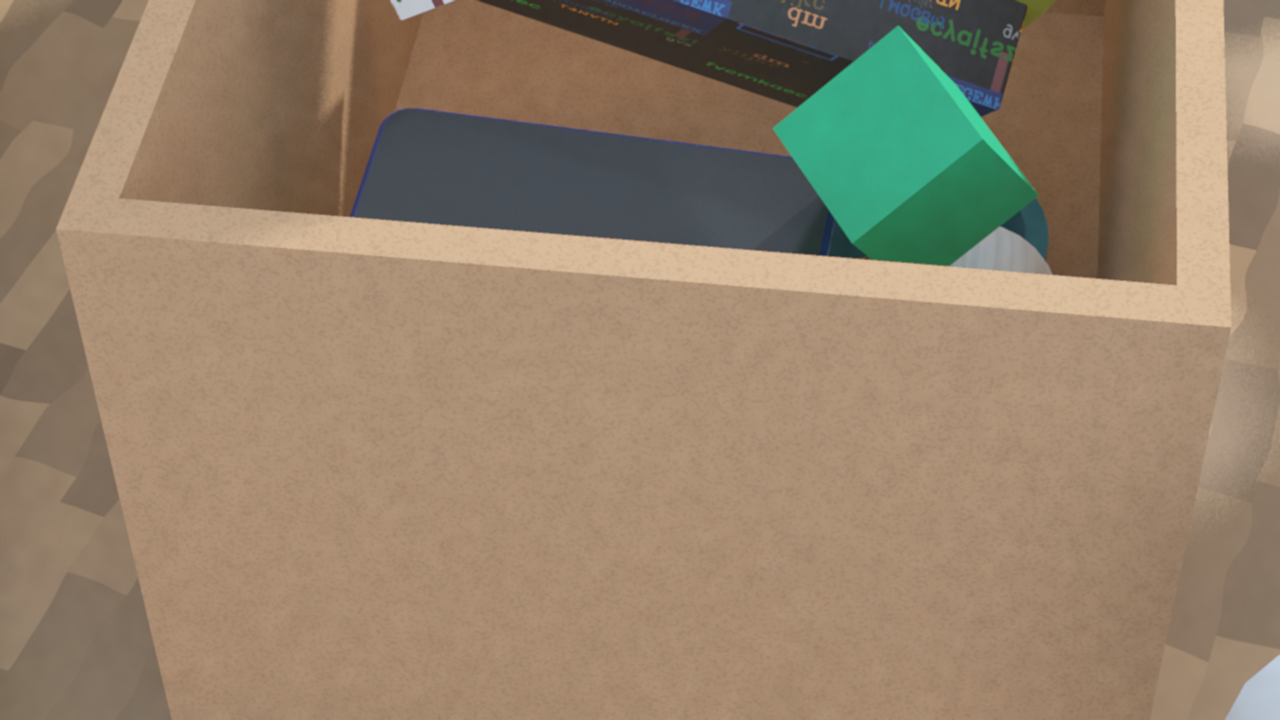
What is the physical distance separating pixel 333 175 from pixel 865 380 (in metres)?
0.316

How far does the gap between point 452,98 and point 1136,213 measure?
0.328 m

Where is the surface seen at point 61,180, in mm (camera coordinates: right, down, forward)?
(-222, -69, 1037)

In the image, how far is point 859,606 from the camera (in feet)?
2.520

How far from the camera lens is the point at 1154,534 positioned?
729mm

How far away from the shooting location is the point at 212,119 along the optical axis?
31.17 inches

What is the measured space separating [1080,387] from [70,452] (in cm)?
39.9

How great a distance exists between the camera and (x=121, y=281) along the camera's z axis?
71.1 centimetres

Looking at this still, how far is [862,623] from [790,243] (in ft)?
0.378

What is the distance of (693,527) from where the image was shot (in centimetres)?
75.3

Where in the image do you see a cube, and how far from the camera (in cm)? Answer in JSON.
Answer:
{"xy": [904, 158], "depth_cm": 75.5}

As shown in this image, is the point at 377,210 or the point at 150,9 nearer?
the point at 150,9

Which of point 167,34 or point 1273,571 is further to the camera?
point 1273,571

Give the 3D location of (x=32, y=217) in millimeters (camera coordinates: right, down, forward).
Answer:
(-230, -54, 1023)

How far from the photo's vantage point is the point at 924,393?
701 millimetres

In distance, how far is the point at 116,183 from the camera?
2.333 feet

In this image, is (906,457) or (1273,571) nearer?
(906,457)

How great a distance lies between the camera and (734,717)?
815 millimetres
